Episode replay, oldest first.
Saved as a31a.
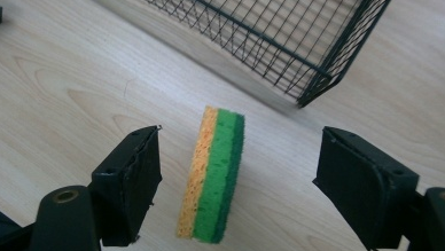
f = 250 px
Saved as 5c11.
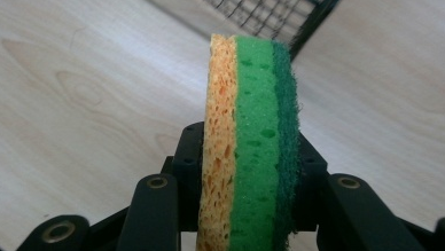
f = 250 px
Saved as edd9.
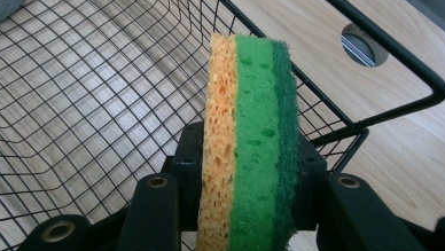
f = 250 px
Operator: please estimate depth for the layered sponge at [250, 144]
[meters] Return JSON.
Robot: {"estimate_m": 0.069}
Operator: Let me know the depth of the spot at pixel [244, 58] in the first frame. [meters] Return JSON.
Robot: {"estimate_m": 0.250}
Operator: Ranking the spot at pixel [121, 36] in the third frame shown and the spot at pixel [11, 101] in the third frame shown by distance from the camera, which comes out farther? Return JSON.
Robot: {"estimate": "spot at pixel [121, 36] in the third frame shown"}
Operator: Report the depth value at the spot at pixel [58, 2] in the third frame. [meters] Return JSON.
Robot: {"estimate_m": 0.195}
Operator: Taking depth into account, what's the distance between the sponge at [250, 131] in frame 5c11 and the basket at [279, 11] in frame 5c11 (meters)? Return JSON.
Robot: {"estimate_m": 0.171}
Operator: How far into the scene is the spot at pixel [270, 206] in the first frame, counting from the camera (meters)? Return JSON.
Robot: {"estimate_m": 0.228}
